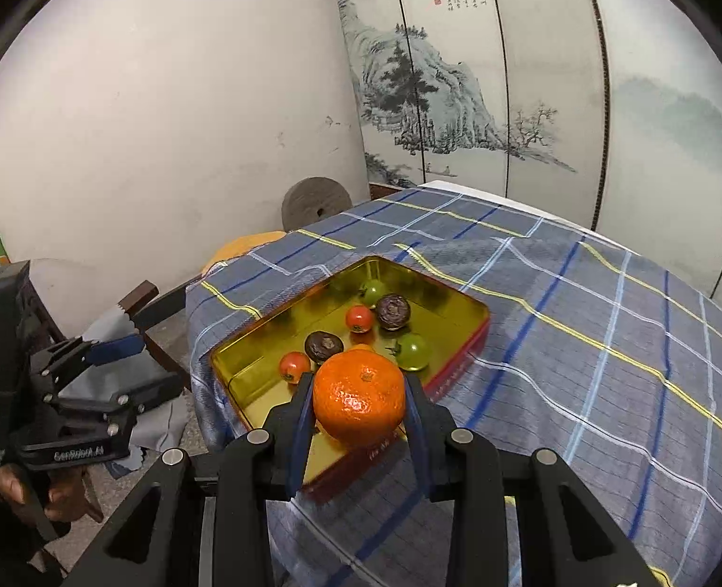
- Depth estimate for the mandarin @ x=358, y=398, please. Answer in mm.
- The depth is 98 mm.
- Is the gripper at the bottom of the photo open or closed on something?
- It is closed around a fruit.
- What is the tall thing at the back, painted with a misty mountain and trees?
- A folding screen or painted panels
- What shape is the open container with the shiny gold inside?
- Rectangular
